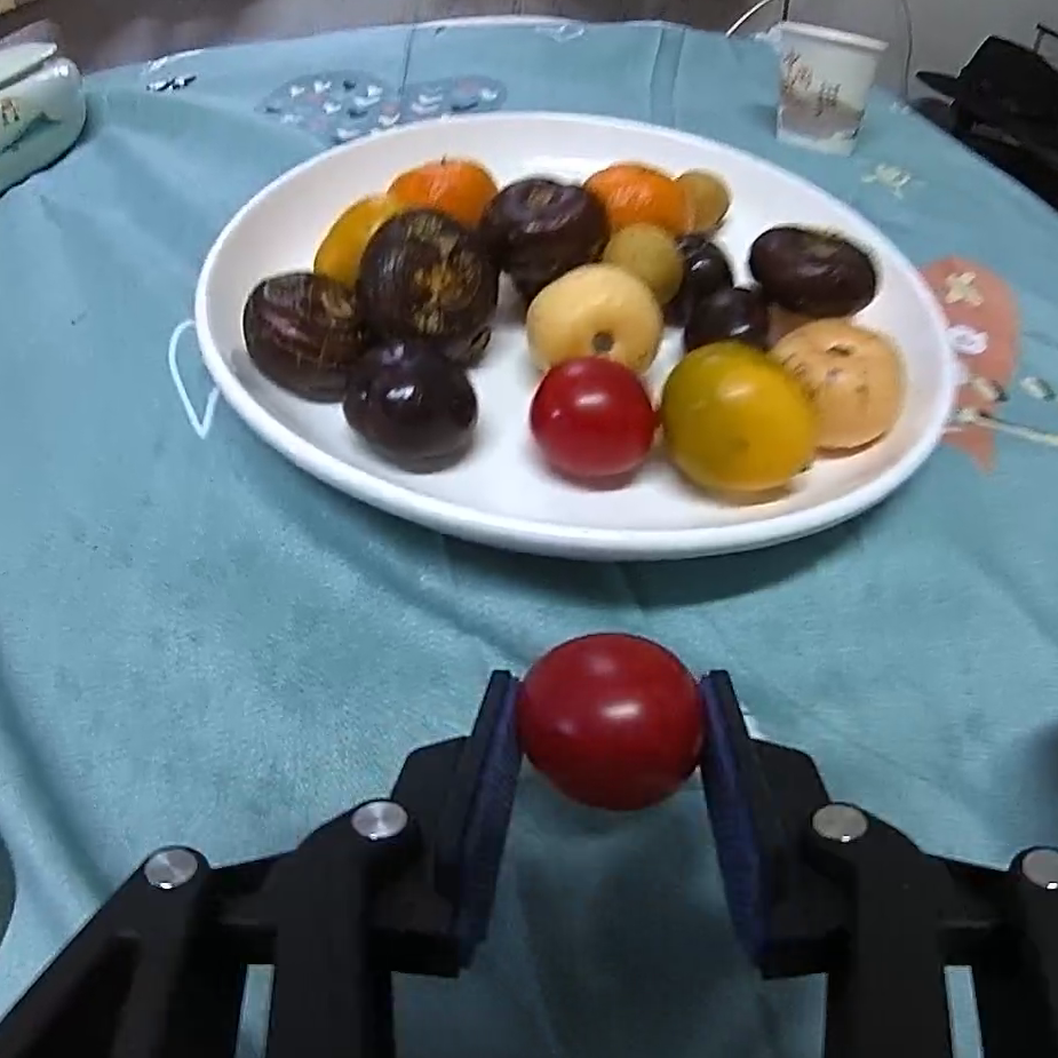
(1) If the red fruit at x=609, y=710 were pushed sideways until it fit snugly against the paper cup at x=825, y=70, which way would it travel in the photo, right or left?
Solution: right
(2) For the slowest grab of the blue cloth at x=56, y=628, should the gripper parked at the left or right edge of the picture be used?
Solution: right
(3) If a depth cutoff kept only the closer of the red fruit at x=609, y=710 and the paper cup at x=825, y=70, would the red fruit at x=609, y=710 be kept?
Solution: yes
